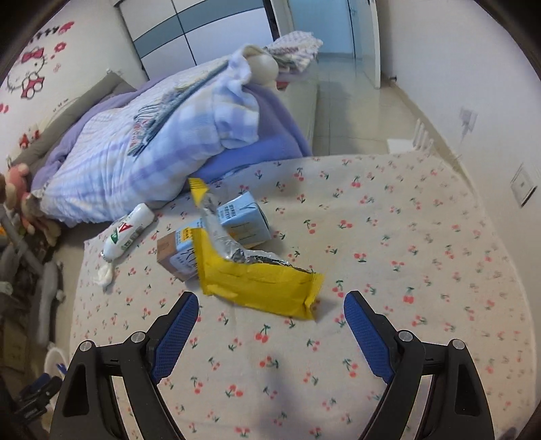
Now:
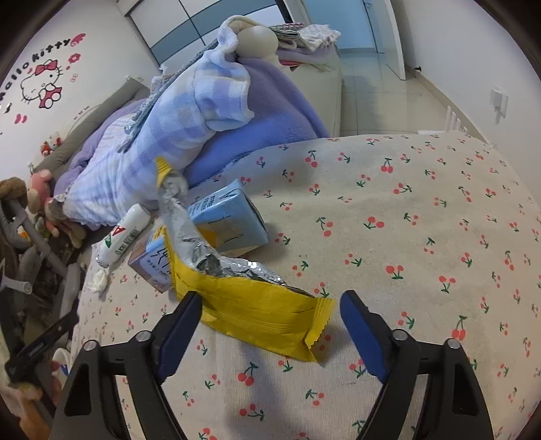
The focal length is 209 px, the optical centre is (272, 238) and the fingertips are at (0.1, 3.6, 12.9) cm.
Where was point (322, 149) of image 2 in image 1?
[307, 167]
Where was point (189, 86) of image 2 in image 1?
[209, 108]
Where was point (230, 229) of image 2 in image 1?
[247, 231]
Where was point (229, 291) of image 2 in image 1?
[255, 273]
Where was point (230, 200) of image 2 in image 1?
[251, 212]
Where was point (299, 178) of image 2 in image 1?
[289, 189]
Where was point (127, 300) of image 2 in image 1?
[140, 290]
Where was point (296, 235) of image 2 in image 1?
[289, 232]
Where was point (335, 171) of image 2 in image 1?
[317, 185]
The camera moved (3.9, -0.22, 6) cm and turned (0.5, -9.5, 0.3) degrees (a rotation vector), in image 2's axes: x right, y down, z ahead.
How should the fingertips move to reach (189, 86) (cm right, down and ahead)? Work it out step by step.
Match in image 1: (209, 108)
Lens distortion: too large to triangulate
Depth by eye: about 14.8 cm
Right of the camera: about -7.9 cm
Down from the camera: about -14.5 cm
Offset = (right, down, depth) - fingertips = (-7.9, -14.5, 14.8) - (0.1, 3.6, 12.9) = (-8.0, -18.1, 1.9) cm
Would the fingertips close on that exact spot? no
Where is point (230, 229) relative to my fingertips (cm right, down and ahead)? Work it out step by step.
Match in image 1: (247, 231)
Lens distortion: small
Without the rotation = (247, 231) rotated by (-0.5, 9.5, -0.3) degrees = (282, 233)
Disparity in x = 282 - 230 = 52 px
Pixels from centre = 282 - 272 = 10 px
Depth = (focal length * move right - pixels from centre * move ahead) / disparity = (209 * 3.9 - 10 * 6) / 52 = (815.1 - 60) / 52 = 755.1 / 52 = 14.5 cm
Right of the camera = (x - centre x) * depth / focal length = (230 - 272) * 14.5 / 209 = -2.9 cm
Down from the camera = (y - centre y) * depth / focal length = (229 - 238) * 14.5 / 209 = -0.6 cm
Offset = (right, down, depth) - fingertips = (-2.9, -0.6, 14.5) - (0.1, 3.6, 12.9) = (-3.0, -4.2, 1.6) cm
Would the fingertips close on that exact spot? no
